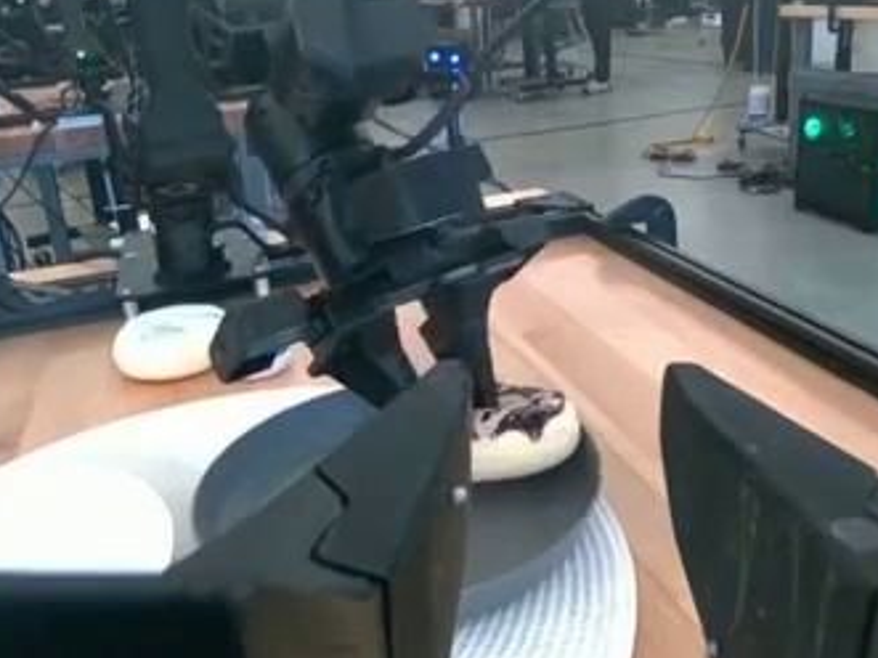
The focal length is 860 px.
how far forward along the gripper's axis is the white plate @ x=51, y=516 relative to the finger tips
Round it. Answer in a sentence. The forward offset of the white plate @ x=51, y=516 from the gripper's fingertips along the tool axis is 9 inches.
From the gripper's perspective, how far above or below its aim is the white plate @ x=51, y=516? Round it. Answer in a sentence. The up/down move of the end effector in its own frame that lines it up with the white plate @ x=51, y=516 is 7 inches down.
Should the end effector go left or right so it's aligned with the white plate @ x=51, y=516? Answer in a sentence. From the hand's current position, the white plate @ x=51, y=516 is to the left.
